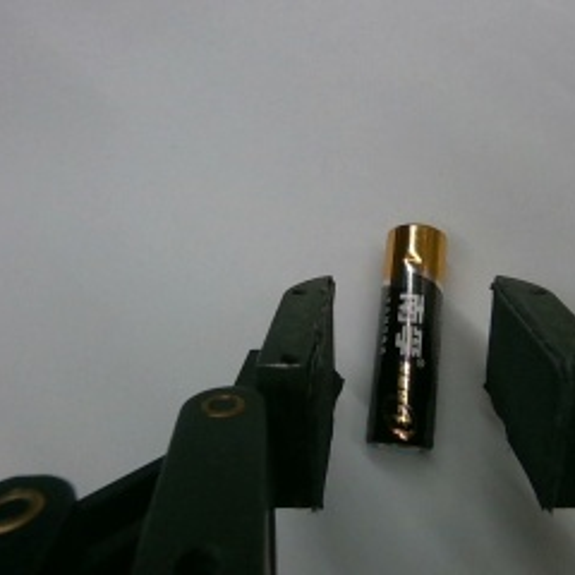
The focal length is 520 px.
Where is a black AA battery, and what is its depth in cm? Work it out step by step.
Position in the image: (406, 343)
Endpoints: (399, 444), (422, 225)
Size in pixels = √((422 - 399)² + (444 - 225)²) = 220 px
True size ≈ 5.0 cm
Distance from the camera = focal length × true size / size in pixels = 520 × 5.0 / 220 = 11.8 cm
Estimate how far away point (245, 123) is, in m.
0.152
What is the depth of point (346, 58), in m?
0.158
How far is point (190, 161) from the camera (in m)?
0.148
